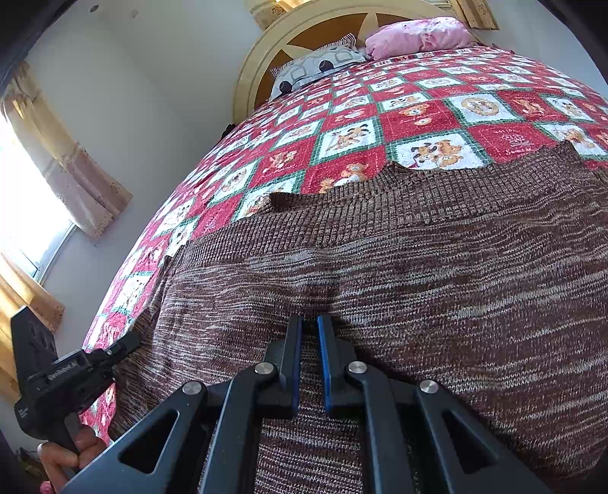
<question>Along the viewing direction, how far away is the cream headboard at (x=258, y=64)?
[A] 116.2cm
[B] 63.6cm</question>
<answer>[A] 116.2cm</answer>
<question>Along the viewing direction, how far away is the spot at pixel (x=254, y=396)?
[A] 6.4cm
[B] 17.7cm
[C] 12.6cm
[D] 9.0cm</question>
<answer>[A] 6.4cm</answer>
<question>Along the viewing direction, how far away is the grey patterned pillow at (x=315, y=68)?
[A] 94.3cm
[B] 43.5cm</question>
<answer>[A] 94.3cm</answer>
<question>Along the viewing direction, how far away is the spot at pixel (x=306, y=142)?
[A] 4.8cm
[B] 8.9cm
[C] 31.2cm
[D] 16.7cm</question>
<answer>[C] 31.2cm</answer>
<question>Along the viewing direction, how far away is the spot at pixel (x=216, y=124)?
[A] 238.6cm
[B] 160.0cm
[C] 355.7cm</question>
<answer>[B] 160.0cm</answer>
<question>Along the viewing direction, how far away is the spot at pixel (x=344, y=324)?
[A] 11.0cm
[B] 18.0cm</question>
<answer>[A] 11.0cm</answer>
